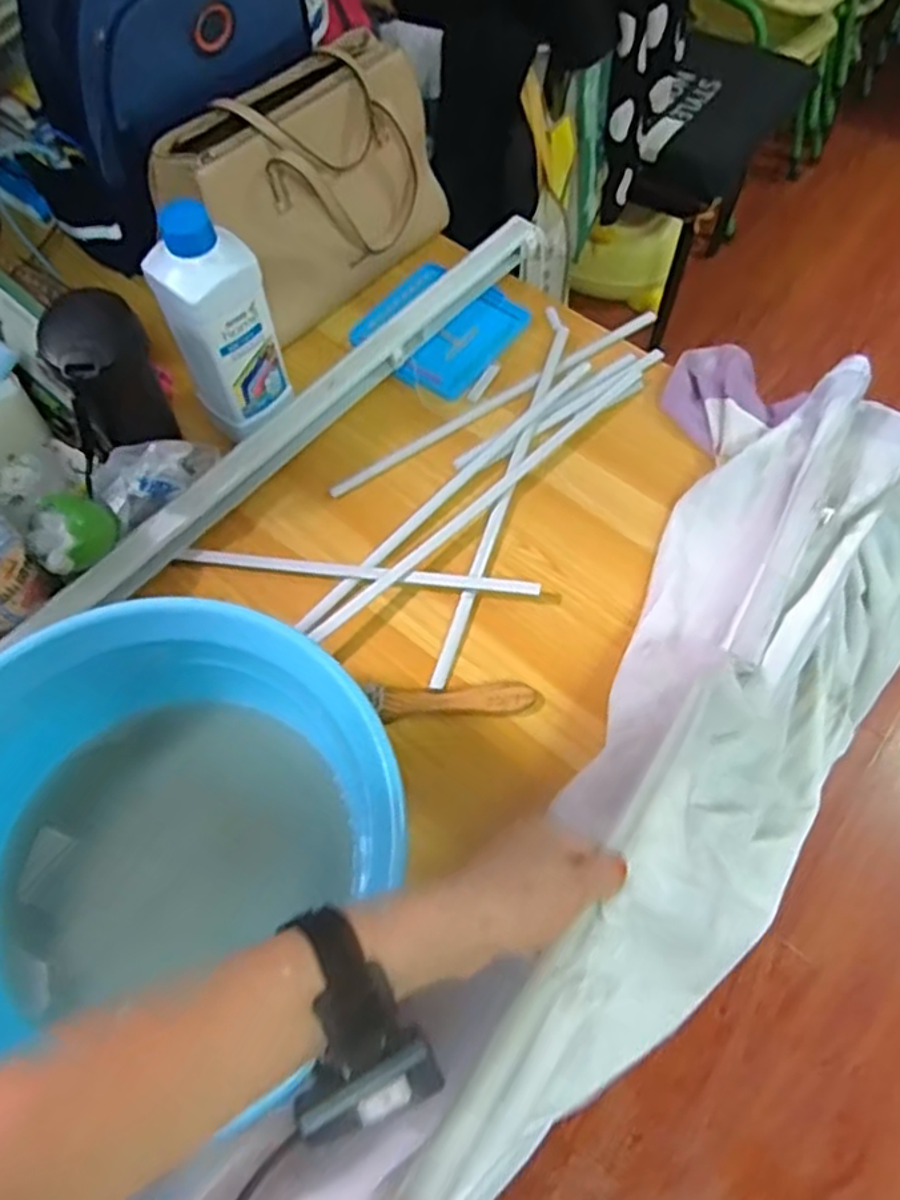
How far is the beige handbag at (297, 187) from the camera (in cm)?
86.9
